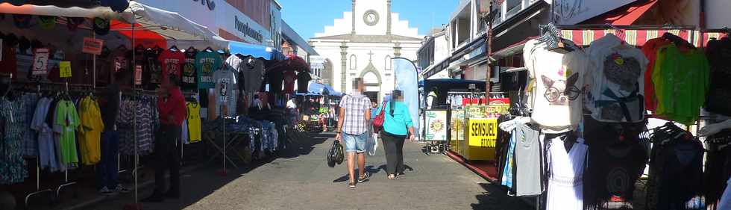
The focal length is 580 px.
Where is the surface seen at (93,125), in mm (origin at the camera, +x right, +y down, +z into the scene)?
(-3510, 260, 7461)

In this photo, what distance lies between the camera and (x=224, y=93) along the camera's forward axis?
11.3 m

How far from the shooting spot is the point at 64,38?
9.44m

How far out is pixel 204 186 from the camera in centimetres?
932

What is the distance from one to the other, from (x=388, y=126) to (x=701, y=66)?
5900 mm

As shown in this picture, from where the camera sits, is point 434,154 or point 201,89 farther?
point 434,154

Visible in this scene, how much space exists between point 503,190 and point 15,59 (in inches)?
288

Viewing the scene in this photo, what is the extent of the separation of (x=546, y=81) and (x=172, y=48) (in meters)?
7.90

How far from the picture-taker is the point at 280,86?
1557 centimetres

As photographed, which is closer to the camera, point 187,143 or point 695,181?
point 695,181

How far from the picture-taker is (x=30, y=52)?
892 centimetres

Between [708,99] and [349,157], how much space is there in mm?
5189

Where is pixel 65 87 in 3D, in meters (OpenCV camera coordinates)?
(-3.84, -0.23, 7.38)

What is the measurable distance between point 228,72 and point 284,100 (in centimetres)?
620

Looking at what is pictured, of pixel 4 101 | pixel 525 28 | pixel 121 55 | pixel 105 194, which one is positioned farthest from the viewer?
pixel 525 28

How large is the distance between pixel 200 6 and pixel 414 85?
7.15 metres

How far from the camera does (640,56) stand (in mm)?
5355

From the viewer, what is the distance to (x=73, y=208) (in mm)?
7000

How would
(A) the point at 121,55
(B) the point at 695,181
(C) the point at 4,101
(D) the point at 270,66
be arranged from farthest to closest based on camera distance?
(D) the point at 270,66
(A) the point at 121,55
(C) the point at 4,101
(B) the point at 695,181

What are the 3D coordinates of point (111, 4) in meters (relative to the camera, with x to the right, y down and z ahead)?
(-2.63, -1.04, 5.98)

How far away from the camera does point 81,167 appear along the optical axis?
9.13m

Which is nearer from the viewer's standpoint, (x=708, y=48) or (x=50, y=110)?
(x=708, y=48)

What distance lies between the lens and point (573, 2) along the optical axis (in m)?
12.6
